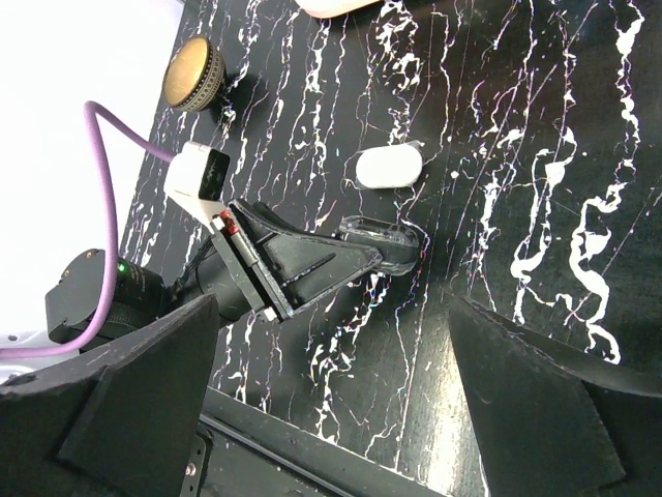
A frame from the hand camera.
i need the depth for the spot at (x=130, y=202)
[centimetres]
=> 72.5 cm
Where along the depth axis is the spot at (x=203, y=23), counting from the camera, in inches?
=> 28.1 in
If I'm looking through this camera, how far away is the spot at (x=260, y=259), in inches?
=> 11.8 in
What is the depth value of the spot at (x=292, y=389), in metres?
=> 0.413 m
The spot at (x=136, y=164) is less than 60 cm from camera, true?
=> No
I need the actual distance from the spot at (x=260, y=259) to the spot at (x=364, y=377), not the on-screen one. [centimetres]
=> 15.1 cm
